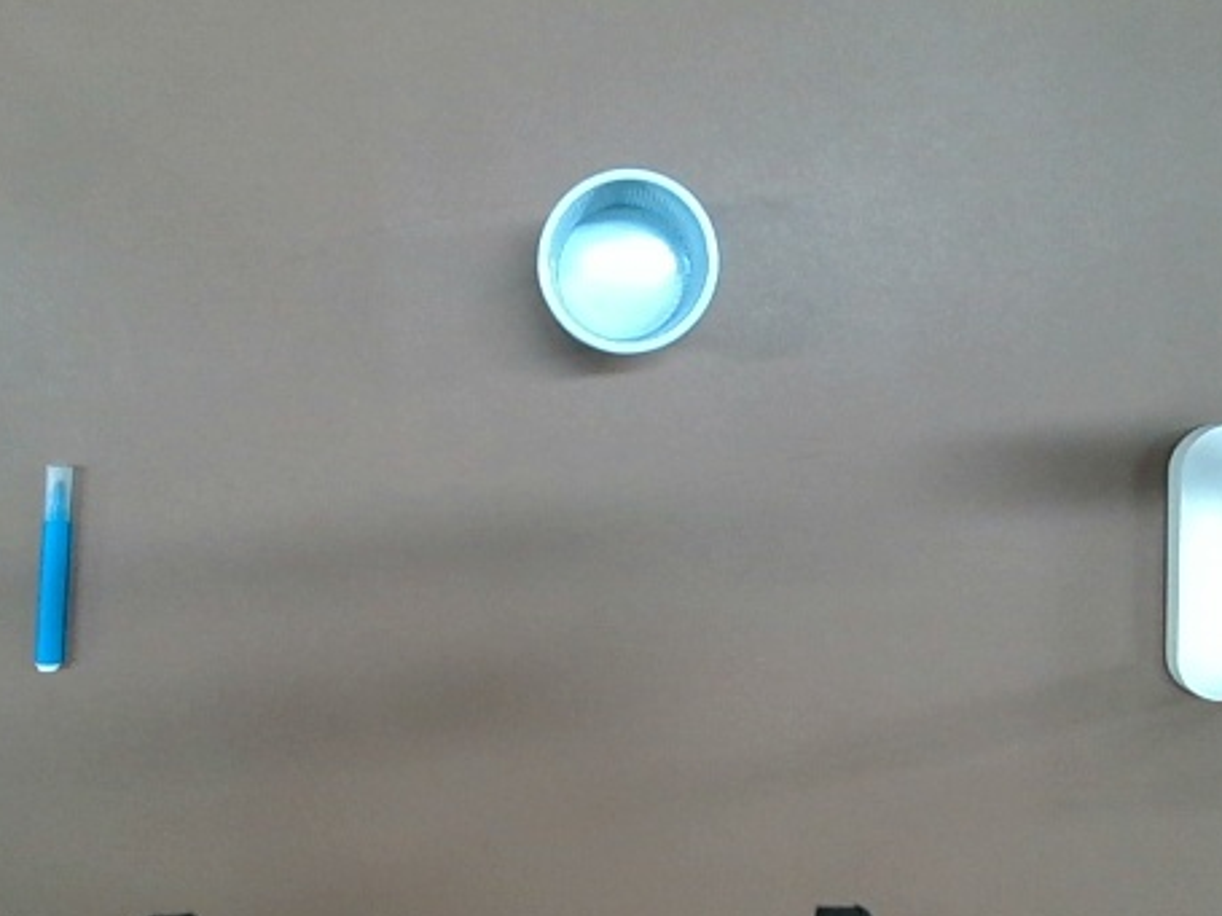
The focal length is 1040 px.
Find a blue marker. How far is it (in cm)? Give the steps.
Location: (55, 519)
Edge pixels: (49, 670), (61, 466)
Span in pixels = sqrt((61 - 49)^2 + (670 - 466)^2) = 204 px
Actual span ≈ 12.9 cm
Depth = focal length * actual span / span in pixels = 1040 * 12.9 / 204 = 65.8 cm
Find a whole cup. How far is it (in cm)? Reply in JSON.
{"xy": [629, 256], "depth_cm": 60.0}
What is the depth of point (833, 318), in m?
0.612
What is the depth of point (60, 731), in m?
0.671
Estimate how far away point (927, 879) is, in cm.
67.3
